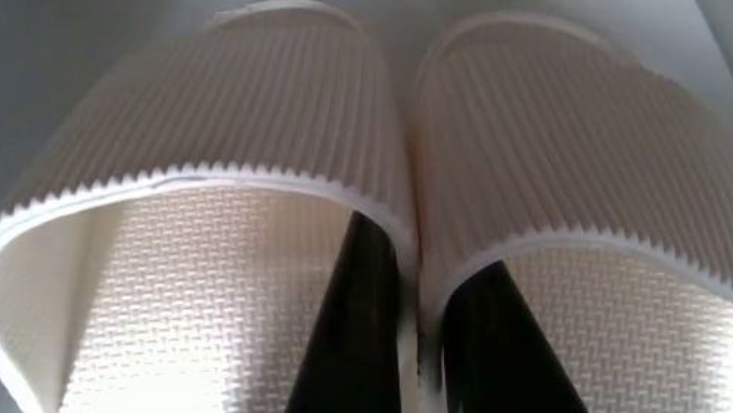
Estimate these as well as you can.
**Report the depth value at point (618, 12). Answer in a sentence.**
Along the camera's viewing axis, point (618, 12) is 8.5 inches out.

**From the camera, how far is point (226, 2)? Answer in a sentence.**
From the viewpoint of this photo, point (226, 2) is 8.5 inches away.

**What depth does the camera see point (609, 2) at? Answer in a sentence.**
In camera coordinates, point (609, 2) has a depth of 8.6 inches.

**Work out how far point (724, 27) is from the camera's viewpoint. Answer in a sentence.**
The distance between the lens and point (724, 27) is 8.0 inches.

